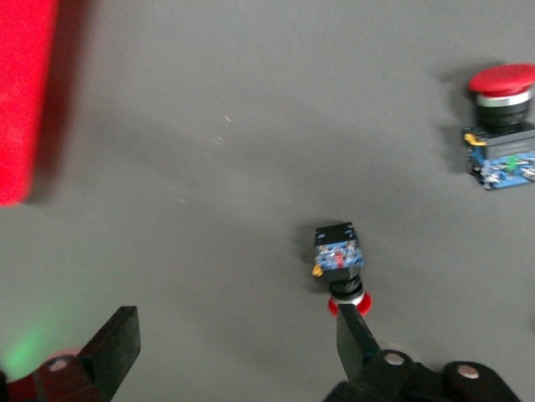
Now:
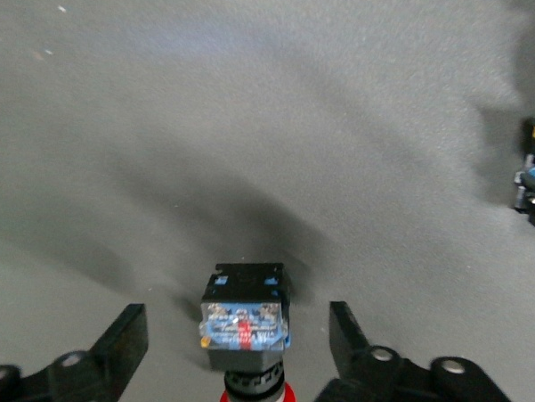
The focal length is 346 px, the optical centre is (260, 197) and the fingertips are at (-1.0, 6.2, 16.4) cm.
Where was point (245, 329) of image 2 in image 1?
[339, 256]
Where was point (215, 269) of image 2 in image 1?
[316, 231]
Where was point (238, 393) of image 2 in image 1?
[339, 294]
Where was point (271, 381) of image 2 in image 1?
[356, 283]
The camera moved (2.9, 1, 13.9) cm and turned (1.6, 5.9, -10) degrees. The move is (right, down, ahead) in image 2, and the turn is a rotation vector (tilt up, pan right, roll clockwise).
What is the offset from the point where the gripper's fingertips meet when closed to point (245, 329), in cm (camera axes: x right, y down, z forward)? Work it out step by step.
Match in image 1: (339, 256)
Lens distortion: small
Without the rotation = (339, 256) rotated by (-1.6, -5.9, 10) degrees = (291, 275)
Disparity in y = 275 - 329 = -54 px
Pixels from centre = 275 - 197 = 78 px
Depth = (focal length * move down - pixels from centre * move ahead) / disparity = (346 * 1 - 78 * 13.9) / (-54) = (346 - 1084.2) / (-54) = -738.2 / (-54) = 13.7 cm
Right of the camera = (x - centre x) * depth / focal length = (245 - 260) * 13.7 / 346 = -0.6 cm
Down from the camera = (y - centre y) * depth / focal length = (329 - 197) * 13.7 / 346 = 5.2 cm
From the fingertips = (right, down, depth) - fingertips = (-0.6, 5.2, 13.7) - (-1.0, 6.2, 16.4) = (0.4, -1.0, -2.7) cm
Would closing now pinch that exact spot? maybe
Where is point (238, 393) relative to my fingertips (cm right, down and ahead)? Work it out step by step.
Match in image 1: (339, 294)
Lens distortion: small
Without the rotation = (339, 294) rotated by (-1.6, -5.9, 10) degrees = (284, 312)
Disparity in y = 312 - 393 = -81 px
Pixels from centre = 312 - 197 = 115 px
Depth = (focal length * move down - pixels from centre * move ahead) / disparity = (346 * 1 - 115 * 13.9) / (-81) = (346 - 1598.5) / (-81) = -1252.5 / (-81) = 15.5 cm
Right of the camera = (x - centre x) * depth / focal length = (238 - 260) * 15.5 / 346 = -1.0 cm
Down from the camera = (y - centre y) * depth / focal length = (393 - 197) * 15.5 / 346 = 8.8 cm
From the fingertips = (right, down, depth) - fingertips = (-1.0, 8.8, 15.5) - (-1.0, 6.2, 16.4) = (0.0, 2.6, -0.9) cm
Would closing now pinch that exact spot? no
